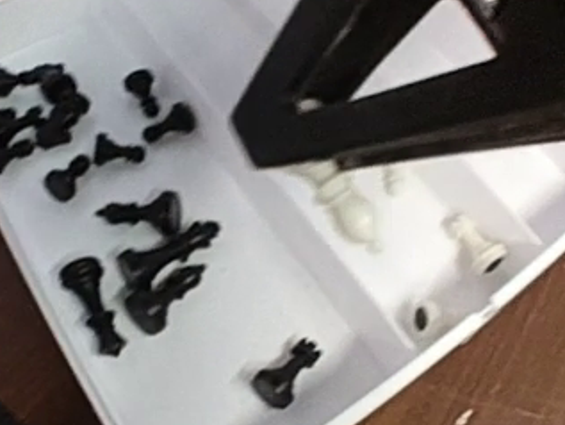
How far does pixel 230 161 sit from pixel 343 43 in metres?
0.152

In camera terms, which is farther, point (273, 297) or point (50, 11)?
point (50, 11)

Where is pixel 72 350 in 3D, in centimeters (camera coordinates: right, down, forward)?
(-7.0, 4.7, 19.0)

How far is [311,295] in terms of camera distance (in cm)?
25.2

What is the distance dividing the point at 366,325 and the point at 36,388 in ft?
0.440

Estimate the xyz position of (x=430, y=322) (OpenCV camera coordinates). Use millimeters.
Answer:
(61, 44, 238)

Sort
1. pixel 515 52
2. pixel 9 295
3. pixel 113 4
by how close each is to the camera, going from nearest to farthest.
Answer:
pixel 515 52, pixel 9 295, pixel 113 4

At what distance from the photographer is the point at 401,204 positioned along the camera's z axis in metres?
0.284

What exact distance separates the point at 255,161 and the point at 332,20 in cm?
3.6

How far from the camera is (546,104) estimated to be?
0.095 metres

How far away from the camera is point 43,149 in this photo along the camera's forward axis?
0.902 ft

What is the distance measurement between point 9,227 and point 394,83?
21.1cm

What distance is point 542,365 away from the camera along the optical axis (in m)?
0.252

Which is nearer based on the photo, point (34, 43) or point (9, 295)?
point (9, 295)

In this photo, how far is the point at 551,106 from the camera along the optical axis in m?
0.095

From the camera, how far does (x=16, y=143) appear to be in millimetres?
268

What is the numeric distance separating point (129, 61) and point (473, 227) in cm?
19.7

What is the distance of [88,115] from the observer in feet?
0.950

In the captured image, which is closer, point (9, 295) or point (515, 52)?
point (515, 52)

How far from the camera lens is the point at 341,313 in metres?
0.249

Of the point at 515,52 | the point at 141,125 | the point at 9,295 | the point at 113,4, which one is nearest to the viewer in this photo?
the point at 515,52

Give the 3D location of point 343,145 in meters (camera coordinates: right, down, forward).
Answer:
(0.012, -0.014, 0.122)

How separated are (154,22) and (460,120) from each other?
26.6cm
